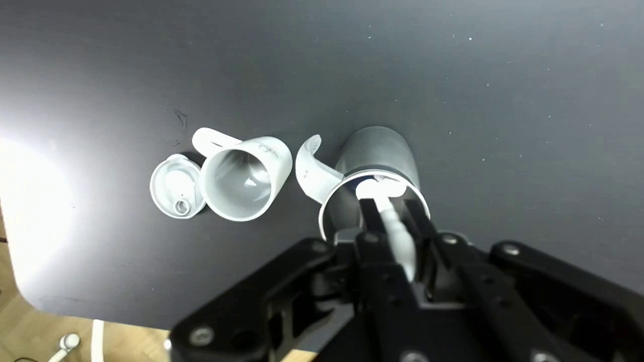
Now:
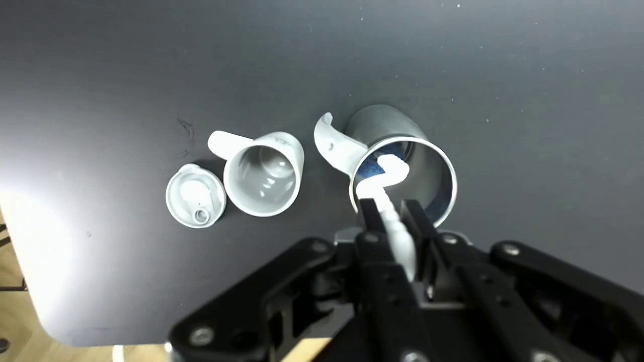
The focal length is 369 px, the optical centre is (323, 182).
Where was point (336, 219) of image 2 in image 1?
[316, 233]
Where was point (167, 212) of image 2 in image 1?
[149, 198]
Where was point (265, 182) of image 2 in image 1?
[246, 185]
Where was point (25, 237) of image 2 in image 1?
[15, 196]
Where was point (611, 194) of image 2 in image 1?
[602, 256]
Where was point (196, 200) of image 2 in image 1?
[180, 191]
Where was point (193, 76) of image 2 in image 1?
[194, 68]
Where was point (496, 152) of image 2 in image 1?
[488, 193]
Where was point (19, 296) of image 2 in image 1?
hidden
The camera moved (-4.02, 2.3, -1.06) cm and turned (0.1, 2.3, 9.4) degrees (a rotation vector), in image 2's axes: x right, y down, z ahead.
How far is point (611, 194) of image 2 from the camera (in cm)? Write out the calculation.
Same point in image 1: (602, 256)
Lens distortion: small
With the camera's turn undone = (602, 256) rotated by (-0.1, -2.3, -9.4) degrees = (588, 210)
Parallax in x = 588 - 611 = -23 px
Pixels from centre = 588 - 323 = 265 px
Depth = (focal length * move right - pixels from centre * move ahead) / parallax = (369 * (-4.02) - 265 * (-1.06)) / (-23) = (-1483.38 - (-280.9)) / (-23) = -1202.48 / (-23) = 52.3 cm
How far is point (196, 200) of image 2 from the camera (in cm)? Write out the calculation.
Same point in image 1: (180, 191)
Lens distortion: small
With the camera's turn undone = (180, 191) rotated by (-0.1, -2.3, -9.4) degrees = (166, 217)
Parallax in x = 166 - 196 = -30 px
Pixels from centre = 166 - 323 = -157 px
Depth = (focal length * move right - pixels from centre * move ahead) / parallax = (369 * (-4.02) - (-157) * (-1.06)) / (-30) = (-1483.38 - 166.42) / (-30) = -1649.8 / (-30) = 55.0 cm
